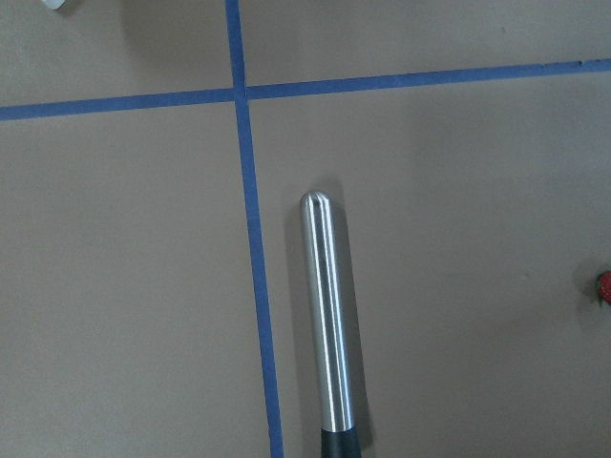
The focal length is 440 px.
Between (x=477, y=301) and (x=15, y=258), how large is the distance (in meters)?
0.346

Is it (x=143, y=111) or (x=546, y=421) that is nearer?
(x=143, y=111)

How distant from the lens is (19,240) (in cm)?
32.2

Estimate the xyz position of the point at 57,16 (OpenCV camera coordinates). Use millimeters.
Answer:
(-180, -156, 320)

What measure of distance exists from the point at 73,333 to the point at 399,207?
26.0 cm

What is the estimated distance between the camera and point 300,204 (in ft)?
1.088

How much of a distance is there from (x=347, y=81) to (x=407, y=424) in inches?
10.46

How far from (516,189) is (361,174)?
0.122 metres

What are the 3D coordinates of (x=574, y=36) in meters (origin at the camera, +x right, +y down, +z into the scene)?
(0.208, -0.151, 0.342)

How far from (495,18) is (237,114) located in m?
0.211

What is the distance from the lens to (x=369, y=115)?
1.099 feet

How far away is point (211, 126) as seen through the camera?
329 mm

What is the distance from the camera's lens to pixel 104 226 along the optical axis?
32.6 centimetres

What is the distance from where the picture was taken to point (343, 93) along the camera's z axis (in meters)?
0.334

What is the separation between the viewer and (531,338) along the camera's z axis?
1.135 feet

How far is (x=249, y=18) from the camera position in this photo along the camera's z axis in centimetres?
32.8

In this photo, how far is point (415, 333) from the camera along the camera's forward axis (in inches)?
13.42

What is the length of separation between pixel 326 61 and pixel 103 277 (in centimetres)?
23.0

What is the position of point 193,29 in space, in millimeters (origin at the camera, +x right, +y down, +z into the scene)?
(-83, -149, 326)

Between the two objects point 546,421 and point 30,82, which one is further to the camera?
point 546,421
